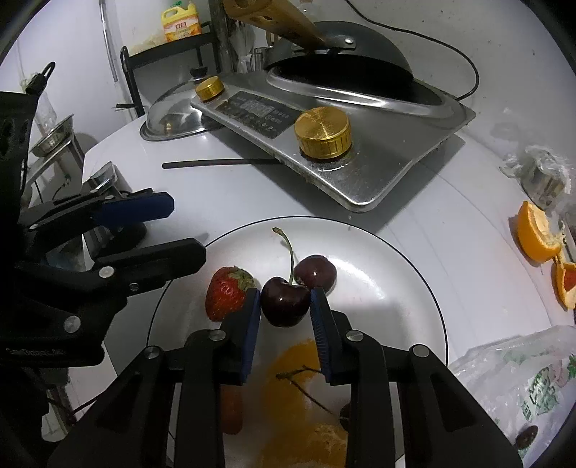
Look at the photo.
Prompt: Is the point at (426, 131) or is the point at (369, 178) the farther one from the camera?
Response: The point at (426, 131).

Prompt: how far away is the point at (405, 183) from the camera in this shot
Response: Roughly 232 mm.

Prompt: How long would a straight line from the point at (369, 178) to the point at (418, 277) be?
Response: Roughly 72 mm.

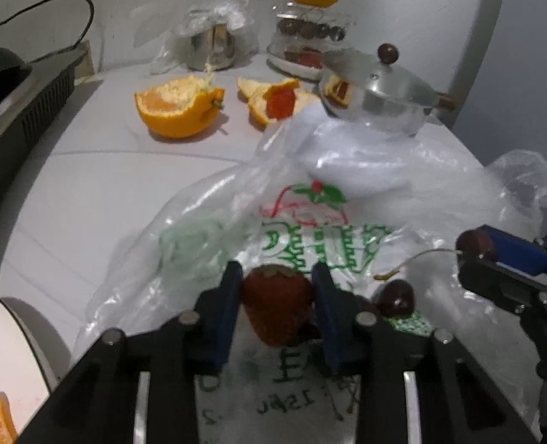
Prompt: Is the point at (194, 192) or is the point at (118, 81) the farther one from the camera?
Response: The point at (118, 81).

Prompt: how far away is the point at (213, 358) from the camera in this shot
Response: Roughly 69 mm.

Prompt: How long would a straight line from the point at (213, 358) to the point at (118, 81) be?
Response: Roughly 466 mm.

